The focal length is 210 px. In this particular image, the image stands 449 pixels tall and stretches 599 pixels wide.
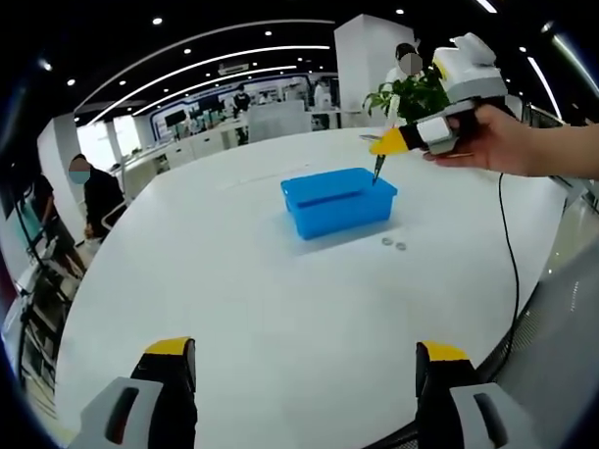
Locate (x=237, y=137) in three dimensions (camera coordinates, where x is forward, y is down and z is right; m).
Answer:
(2.962, -1.373, -0.971)

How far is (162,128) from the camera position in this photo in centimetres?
408.7

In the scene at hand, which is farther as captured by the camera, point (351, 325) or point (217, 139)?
point (217, 139)

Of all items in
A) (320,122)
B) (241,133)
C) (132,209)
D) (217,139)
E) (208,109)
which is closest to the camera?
(132,209)

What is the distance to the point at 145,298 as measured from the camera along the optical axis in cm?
24.4

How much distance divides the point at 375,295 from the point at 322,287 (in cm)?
6.4

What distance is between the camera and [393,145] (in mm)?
198

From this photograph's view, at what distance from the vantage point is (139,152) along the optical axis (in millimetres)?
3391

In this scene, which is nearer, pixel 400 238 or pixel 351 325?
pixel 351 325

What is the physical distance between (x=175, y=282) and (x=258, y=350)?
6.95 inches

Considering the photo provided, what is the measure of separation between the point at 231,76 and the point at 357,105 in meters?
3.346

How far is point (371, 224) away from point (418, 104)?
0.538 meters

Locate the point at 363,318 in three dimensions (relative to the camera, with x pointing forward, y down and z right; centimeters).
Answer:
(19.4, 9.7, 6.7)

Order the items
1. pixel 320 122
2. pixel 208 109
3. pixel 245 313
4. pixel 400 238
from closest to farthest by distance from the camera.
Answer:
pixel 245 313 < pixel 400 238 < pixel 320 122 < pixel 208 109

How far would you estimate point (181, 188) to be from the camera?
61.0cm

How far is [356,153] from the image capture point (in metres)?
0.655

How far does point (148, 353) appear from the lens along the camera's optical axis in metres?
0.062

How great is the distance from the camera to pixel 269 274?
0.263 meters

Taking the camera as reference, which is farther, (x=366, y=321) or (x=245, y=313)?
(x=245, y=313)

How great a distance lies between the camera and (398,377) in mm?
133

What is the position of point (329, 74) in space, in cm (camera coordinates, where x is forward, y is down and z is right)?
(424.6, -383.8, 71.8)

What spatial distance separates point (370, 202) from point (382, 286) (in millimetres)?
132

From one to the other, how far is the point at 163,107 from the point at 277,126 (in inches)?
185.81
